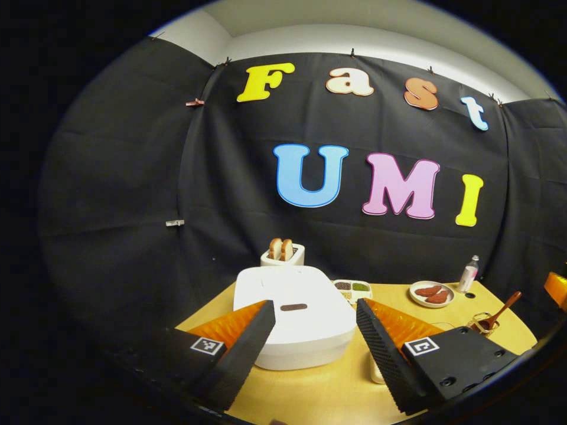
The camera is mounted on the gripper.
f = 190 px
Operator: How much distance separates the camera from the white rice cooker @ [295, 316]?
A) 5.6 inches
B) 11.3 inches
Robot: B
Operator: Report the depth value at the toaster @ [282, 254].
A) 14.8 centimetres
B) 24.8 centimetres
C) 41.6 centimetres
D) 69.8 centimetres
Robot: D
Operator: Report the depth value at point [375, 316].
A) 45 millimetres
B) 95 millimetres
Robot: B
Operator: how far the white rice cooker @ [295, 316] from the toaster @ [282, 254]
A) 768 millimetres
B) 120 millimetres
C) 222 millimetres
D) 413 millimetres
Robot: D
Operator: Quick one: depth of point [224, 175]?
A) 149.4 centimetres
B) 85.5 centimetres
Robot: B
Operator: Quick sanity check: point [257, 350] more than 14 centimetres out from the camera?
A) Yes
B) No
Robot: B
